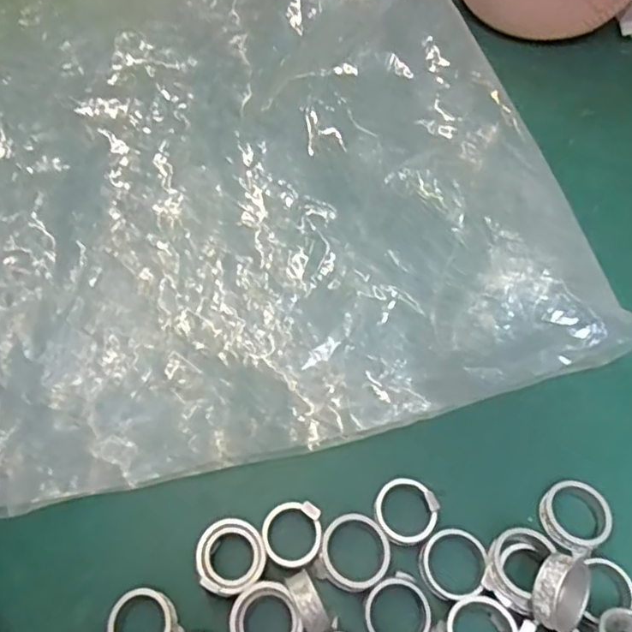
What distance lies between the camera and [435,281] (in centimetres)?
29.6

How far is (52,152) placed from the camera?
344 mm

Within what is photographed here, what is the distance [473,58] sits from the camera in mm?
347

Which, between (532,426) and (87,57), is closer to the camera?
(532,426)

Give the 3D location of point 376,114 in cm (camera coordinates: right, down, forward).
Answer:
(3.2, -10.8, 33.5)

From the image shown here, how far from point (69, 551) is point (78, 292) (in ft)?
0.39

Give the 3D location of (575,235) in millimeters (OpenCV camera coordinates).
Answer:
(116, -37, 291)

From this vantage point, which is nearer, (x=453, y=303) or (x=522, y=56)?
(x=453, y=303)

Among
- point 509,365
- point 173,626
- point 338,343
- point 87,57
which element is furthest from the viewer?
point 87,57

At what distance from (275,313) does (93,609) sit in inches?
5.85

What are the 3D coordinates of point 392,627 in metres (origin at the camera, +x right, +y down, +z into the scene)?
(0.029, 0.120, 0.257)

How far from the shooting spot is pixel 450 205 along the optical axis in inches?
11.75

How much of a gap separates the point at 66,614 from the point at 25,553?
3.1cm

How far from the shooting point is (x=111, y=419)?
11.36 inches

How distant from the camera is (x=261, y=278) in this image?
321mm

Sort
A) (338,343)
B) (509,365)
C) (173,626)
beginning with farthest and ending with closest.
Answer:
(338,343)
(509,365)
(173,626)

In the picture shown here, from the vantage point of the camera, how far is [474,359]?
0.929 ft

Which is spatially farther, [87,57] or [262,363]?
[87,57]

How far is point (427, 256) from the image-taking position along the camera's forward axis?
11.78 inches

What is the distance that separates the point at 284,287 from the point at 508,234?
10.9 cm

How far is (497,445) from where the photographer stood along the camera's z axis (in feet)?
0.94

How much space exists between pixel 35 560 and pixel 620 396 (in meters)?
0.27

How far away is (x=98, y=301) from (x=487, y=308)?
0.606 ft
